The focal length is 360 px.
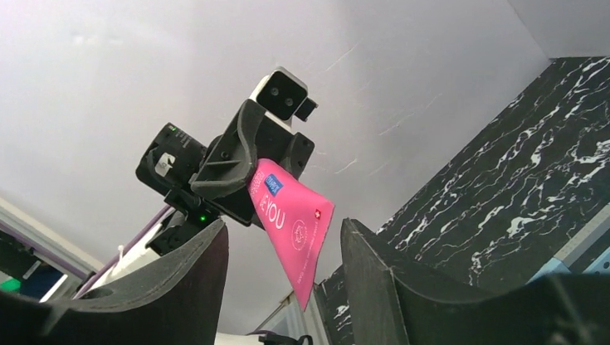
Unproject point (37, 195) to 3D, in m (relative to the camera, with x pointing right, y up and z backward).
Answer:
(-0.568, -0.048, -0.733)

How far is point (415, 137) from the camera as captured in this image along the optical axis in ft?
2.698

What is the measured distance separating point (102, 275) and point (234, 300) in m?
0.463

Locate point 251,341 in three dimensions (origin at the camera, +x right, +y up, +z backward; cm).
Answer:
(-8.5, -26.4, -55.2)

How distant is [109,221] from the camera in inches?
30.43

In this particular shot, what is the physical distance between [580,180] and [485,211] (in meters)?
0.141

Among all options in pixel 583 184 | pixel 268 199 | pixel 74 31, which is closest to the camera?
pixel 268 199

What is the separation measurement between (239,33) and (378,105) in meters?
0.326

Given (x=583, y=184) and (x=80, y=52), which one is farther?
(x=80, y=52)

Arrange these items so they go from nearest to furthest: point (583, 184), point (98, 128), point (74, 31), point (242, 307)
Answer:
point (583, 184) → point (74, 31) → point (98, 128) → point (242, 307)

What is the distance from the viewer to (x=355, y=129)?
0.797 meters

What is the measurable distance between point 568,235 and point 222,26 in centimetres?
66.6

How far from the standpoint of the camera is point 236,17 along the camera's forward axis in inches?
27.44

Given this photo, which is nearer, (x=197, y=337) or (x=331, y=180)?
(x=197, y=337)

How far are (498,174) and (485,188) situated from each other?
0.112 feet

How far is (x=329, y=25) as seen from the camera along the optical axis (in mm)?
727

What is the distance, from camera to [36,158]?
71.3 cm

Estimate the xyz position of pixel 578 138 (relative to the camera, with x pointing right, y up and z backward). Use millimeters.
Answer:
(437, 55, -589)

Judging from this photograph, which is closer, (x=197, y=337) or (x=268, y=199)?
(x=197, y=337)

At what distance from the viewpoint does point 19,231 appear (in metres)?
0.700

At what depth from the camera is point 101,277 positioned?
45.8 centimetres

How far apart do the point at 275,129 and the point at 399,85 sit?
20.10 inches

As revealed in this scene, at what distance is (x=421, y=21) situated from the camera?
2.464ft
